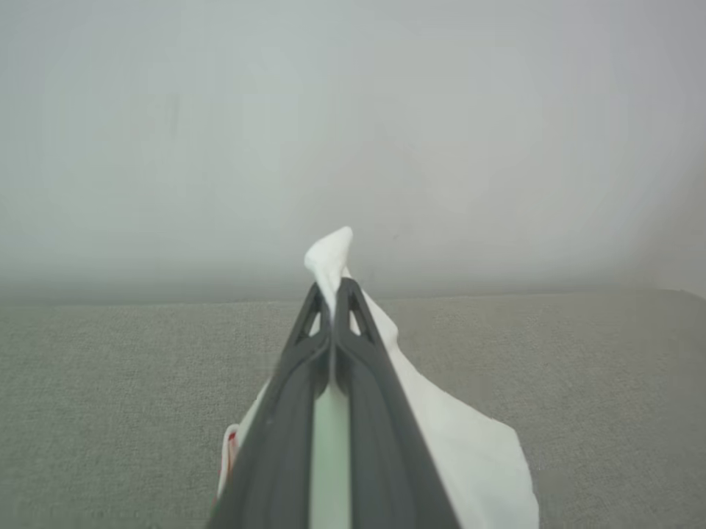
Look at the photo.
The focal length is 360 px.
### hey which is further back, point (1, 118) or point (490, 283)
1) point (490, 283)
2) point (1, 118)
1) point (490, 283)

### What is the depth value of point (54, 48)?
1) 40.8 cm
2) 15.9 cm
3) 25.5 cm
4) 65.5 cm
3) 25.5 cm

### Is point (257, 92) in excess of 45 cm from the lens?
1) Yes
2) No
2) No

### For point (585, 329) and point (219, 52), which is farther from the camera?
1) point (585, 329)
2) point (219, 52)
1) point (585, 329)

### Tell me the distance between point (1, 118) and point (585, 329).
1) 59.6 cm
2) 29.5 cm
1) 59.6 cm

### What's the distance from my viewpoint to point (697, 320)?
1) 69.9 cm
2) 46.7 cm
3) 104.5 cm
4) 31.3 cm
2) 46.7 cm

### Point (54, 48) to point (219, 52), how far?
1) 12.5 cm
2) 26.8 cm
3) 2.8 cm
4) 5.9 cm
1) 12.5 cm

